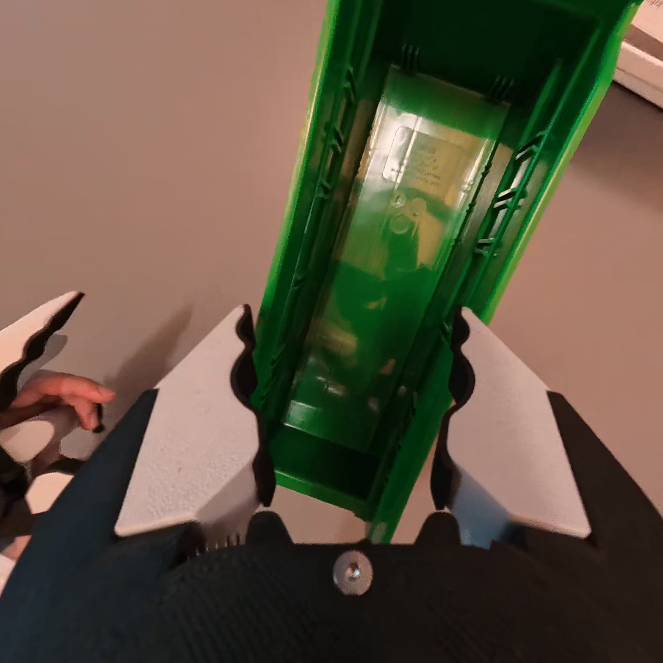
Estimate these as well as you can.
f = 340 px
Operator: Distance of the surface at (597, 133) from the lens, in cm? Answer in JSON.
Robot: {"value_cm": 25.8}
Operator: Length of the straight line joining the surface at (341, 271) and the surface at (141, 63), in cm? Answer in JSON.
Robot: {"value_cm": 26.7}
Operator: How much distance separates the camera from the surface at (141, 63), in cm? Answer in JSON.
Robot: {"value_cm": 31.0}
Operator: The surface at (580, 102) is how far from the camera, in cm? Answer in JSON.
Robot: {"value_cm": 11.7}
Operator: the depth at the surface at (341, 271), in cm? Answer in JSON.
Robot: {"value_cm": 23.2}
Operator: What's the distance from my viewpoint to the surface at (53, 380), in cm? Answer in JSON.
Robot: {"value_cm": 26.2}
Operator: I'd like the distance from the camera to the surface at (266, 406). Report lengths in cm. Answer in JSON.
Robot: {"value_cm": 21.2}
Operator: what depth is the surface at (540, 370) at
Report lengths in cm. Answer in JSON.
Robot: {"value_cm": 31.2}
